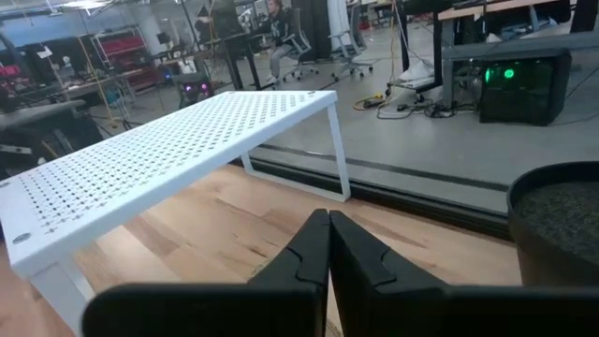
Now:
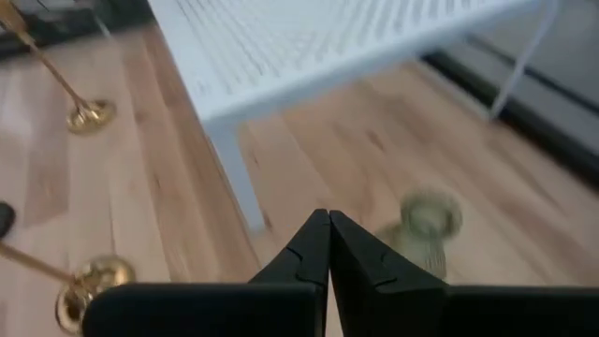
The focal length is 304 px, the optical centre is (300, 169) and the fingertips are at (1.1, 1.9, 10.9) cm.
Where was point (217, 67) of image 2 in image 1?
[43, 217]
